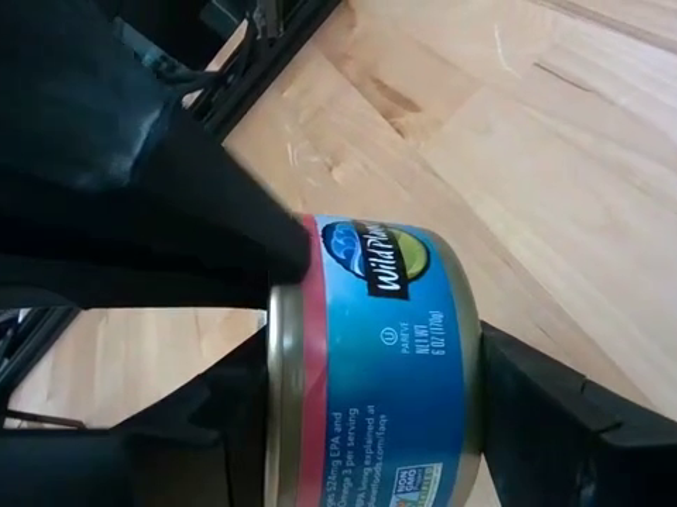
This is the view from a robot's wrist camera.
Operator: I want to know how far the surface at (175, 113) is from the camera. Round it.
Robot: 3 inches
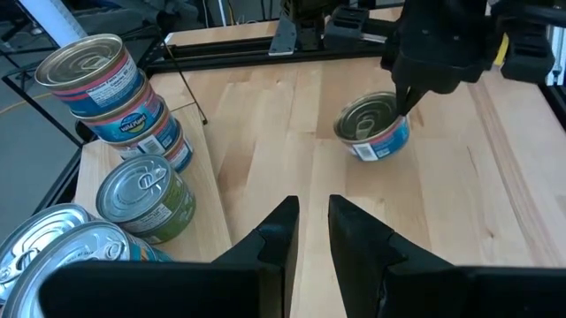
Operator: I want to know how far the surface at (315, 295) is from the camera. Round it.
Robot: 12 inches
